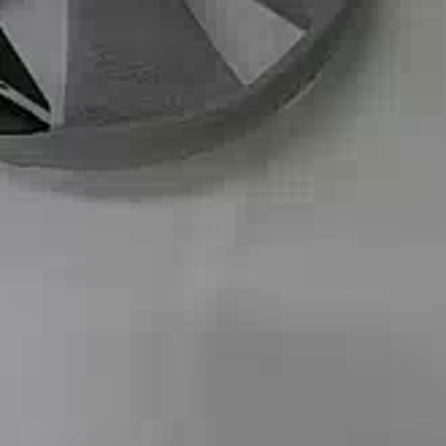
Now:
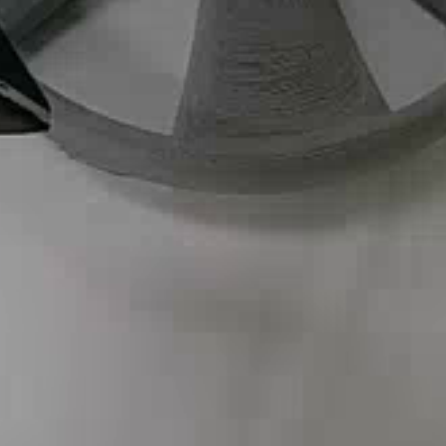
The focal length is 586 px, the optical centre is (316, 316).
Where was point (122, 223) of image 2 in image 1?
[27, 209]
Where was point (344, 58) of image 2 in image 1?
[196, 48]
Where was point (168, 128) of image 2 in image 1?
[55, 123]
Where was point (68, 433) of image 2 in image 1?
[8, 399]
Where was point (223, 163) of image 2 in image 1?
[108, 142]
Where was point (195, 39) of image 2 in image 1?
[67, 44]
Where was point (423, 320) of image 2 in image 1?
[297, 255]
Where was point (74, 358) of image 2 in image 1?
[2, 332]
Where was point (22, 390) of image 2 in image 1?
out of view
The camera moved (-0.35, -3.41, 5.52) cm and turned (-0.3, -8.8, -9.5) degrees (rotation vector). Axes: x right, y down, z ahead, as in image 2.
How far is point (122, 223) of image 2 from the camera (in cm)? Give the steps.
Match in image 1: (27, 209)
Lens distortion: small
Corrected for the turn = (27, 209) rotated by (0.3, 8.8, 9.5) degrees = (151, 176)
Disparity in y = 176 − 223 = -47 px
Pixels from centre = 176 − 316 = -140 px
Depth = (focal length × move down − pixels from centre × move ahead) ÷ disparity = (586 × (-3.41) − (-140) × 5.52) ÷ (-47) = (-1998.26 − (-772.8)) ÷ (-47) = -1225.46 ÷ (-47) = 26.1 cm
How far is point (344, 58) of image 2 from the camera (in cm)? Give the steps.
Match in image 1: (196, 48)
Lens distortion: small
Corrected for the turn = (196, 48) rotated by (0.3, 8.8, 9.5) degrees = (332, 39)
Disparity in y = 39 − 58 = -19 px
Pixels from centre = 39 − 316 = -277 px
Depth = (focal length × move down − pixels from centre × move ahead) ÷ disparity = (586 × (-3.41) − (-277) × 5.52) ÷ (-19) = (-1998.26 − (-1529.04)) ÷ (-19) = -469.22 ÷ (-19) = 24.7 cm
